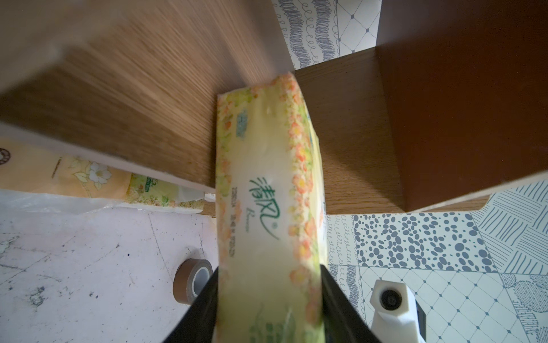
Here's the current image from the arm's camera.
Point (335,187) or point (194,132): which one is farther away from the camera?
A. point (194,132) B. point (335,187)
B
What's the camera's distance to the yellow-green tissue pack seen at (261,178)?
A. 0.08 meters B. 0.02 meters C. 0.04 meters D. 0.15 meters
A
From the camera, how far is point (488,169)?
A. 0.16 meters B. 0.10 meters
B
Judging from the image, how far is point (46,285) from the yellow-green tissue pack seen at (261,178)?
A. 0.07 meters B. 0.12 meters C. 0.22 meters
C
